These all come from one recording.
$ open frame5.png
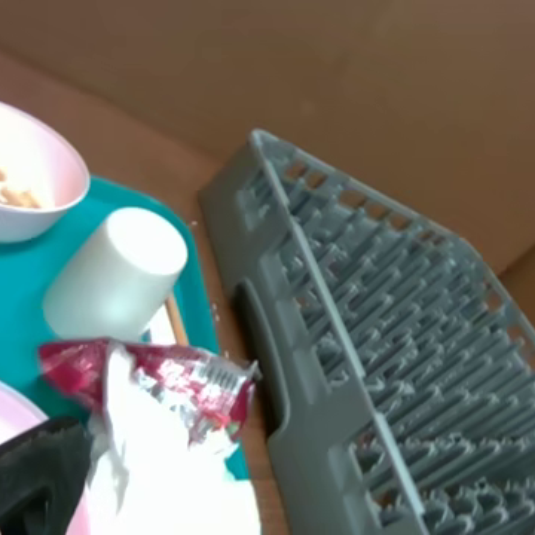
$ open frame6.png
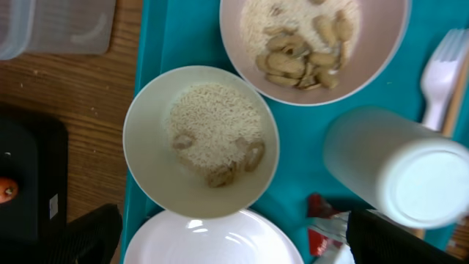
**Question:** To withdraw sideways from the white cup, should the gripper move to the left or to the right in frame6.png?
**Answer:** left

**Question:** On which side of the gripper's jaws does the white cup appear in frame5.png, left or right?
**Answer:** left

